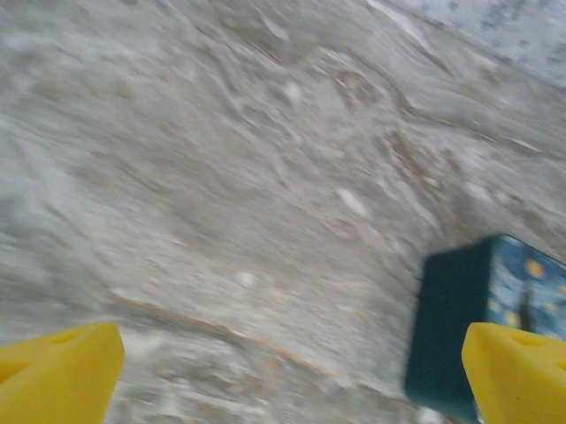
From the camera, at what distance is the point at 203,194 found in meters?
0.256

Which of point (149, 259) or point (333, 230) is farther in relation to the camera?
point (333, 230)

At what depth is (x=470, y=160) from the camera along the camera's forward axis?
0.369m

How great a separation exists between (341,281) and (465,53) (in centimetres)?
34.3

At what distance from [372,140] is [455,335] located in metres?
0.182

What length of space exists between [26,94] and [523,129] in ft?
1.646

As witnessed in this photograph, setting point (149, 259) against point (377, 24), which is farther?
point (377, 24)

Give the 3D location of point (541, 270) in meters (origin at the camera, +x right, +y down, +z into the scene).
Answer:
(0.184, 0.042, 0.249)

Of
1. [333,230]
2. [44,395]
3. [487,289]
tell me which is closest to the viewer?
[44,395]

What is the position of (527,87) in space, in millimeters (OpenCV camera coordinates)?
(316, -165, 451)

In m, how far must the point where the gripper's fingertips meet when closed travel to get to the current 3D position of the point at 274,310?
0.160

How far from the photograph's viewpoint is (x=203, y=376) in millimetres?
221

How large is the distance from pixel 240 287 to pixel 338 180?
0.410ft

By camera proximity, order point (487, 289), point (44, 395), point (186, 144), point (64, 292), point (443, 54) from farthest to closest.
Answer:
point (443, 54)
point (186, 144)
point (487, 289)
point (64, 292)
point (44, 395)

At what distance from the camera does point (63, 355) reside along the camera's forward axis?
72 mm

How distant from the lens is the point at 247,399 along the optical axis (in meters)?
0.226

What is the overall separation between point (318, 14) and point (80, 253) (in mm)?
313

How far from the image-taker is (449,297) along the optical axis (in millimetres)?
258

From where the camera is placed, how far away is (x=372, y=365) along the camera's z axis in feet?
0.862

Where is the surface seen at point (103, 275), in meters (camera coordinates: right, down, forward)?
(-0.116, 0.040, 0.218)

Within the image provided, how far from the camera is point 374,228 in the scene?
0.985ft

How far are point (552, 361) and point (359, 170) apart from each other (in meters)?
0.254

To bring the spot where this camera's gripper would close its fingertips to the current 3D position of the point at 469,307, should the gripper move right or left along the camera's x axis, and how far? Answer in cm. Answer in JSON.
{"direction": "right", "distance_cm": 12.4}

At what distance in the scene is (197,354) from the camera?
0.733 feet

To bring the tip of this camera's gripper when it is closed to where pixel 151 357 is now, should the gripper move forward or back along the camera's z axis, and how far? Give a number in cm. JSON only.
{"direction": "forward", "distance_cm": 12.1}

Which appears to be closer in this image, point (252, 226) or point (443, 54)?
point (252, 226)

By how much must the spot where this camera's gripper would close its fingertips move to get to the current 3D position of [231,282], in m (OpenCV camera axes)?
(-0.041, 0.014, 0.151)
